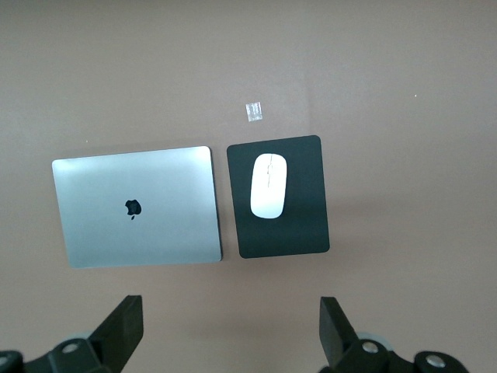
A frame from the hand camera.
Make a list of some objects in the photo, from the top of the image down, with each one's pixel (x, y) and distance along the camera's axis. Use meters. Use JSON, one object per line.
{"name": "clear tape piece", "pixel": [254, 112], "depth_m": 0.515}
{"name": "white computer mouse", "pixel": [269, 179], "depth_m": 0.509}
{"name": "silver laptop", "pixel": [159, 207], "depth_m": 0.546}
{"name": "black mouse pad", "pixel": [301, 228], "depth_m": 0.533}

